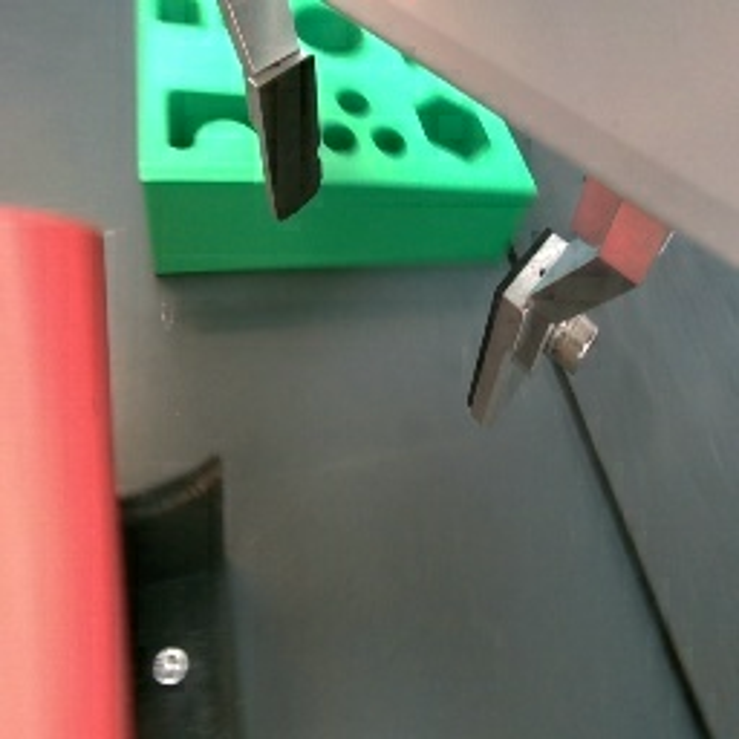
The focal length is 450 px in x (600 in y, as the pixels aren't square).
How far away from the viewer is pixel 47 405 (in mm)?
101

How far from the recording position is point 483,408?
0.128 meters

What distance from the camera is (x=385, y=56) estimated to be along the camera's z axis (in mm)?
310

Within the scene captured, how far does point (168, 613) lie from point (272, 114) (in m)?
0.143

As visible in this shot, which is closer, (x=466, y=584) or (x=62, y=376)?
(x=62, y=376)

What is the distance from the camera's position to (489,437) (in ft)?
0.836

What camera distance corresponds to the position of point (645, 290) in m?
0.263

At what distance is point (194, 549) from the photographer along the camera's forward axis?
0.540 feet

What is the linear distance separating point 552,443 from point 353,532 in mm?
129

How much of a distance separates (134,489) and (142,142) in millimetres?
125

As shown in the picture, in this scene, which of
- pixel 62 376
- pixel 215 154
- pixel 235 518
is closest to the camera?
pixel 62 376

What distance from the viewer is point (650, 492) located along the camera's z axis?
0.783 ft

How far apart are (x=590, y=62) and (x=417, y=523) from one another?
18.2cm

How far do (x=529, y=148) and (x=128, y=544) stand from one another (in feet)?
1.053

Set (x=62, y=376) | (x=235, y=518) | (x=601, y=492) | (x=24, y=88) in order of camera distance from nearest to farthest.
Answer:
(x=62, y=376), (x=235, y=518), (x=601, y=492), (x=24, y=88)

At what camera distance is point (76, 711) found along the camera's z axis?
104 mm

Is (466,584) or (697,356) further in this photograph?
(697,356)

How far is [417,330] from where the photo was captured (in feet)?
0.906

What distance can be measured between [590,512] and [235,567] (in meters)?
0.190

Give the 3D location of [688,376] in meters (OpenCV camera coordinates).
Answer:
(0.177, 0.003, 0.241)

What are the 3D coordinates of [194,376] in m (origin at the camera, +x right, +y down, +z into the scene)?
(-0.084, 0.003, 0.228)

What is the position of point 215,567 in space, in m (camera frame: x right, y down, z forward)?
(-0.060, 0.061, 0.183)

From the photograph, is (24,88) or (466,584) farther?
(24,88)
